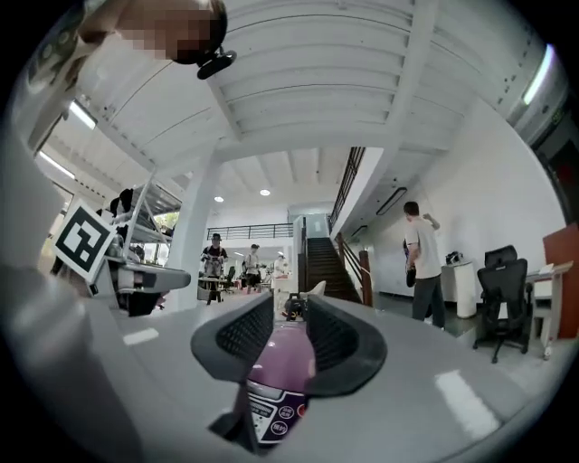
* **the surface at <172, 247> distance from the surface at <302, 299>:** 1.36 m
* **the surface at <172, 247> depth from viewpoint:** 1.08 m
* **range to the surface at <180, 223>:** 1.16 m
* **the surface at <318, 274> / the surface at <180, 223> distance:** 3.62 m
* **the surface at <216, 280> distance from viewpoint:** 2.13 m
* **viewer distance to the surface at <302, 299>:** 1.12 m
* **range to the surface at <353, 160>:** 2.94 m
